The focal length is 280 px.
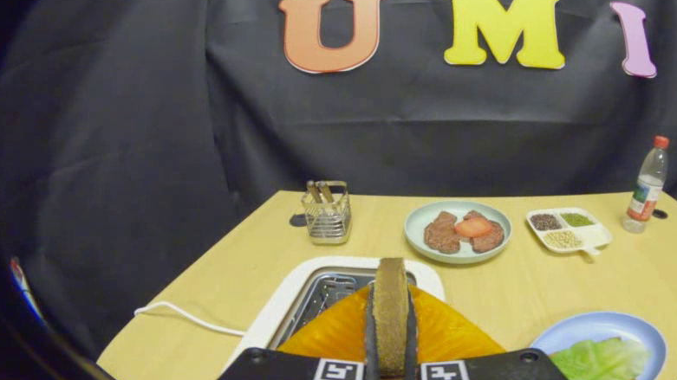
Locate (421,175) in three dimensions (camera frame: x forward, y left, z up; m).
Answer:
(0.779, -0.238, 0.048)

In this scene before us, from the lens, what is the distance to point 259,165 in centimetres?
88.4

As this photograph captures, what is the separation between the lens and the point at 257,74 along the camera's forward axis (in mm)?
755

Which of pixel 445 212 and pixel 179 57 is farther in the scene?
pixel 179 57

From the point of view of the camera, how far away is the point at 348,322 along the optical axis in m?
0.11

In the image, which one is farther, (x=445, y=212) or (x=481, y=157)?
(x=481, y=157)

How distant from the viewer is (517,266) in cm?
37.6

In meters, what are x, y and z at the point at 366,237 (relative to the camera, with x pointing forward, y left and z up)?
(0.544, -0.052, -0.108)

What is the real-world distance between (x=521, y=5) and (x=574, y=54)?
0.760ft

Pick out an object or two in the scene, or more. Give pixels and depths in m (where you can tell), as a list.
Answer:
- blue plate (619, 328)
- leafy greens (601, 368)
- pale plate (416, 227): 0.529 m
- wire basket (327, 214)
- divided tray (597, 233): 0.360 m
- white toaster (290, 294)

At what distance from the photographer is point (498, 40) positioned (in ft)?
1.85

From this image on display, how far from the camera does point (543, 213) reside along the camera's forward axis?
48.0cm

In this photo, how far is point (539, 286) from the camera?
31.5 centimetres

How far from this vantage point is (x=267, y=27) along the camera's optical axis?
0.71 metres

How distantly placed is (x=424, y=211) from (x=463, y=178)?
0.27 metres

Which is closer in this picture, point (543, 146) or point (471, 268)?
point (471, 268)

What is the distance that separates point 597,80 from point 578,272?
2.216 feet

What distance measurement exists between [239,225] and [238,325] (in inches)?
13.72
